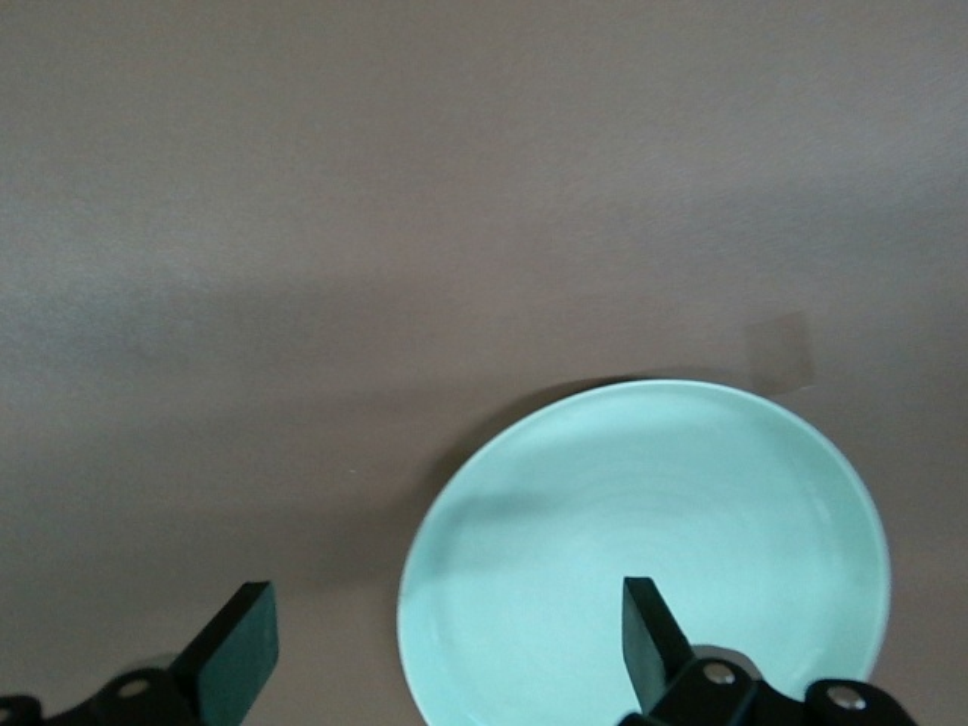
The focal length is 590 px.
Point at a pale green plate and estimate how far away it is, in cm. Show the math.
Pixel: (651, 561)
Opposite edges: (400, 585), (879, 516)
Size in pixels = √((879 − 400)² + (585 − 516)²) = 484 px
Actual size ≈ 18.2 cm
Distance = focal length × actual size / size in pixels = 590 × 18.2 / 484 = 22.2 cm
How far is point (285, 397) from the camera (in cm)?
21.2
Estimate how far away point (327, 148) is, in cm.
19.7
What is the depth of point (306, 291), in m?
0.206
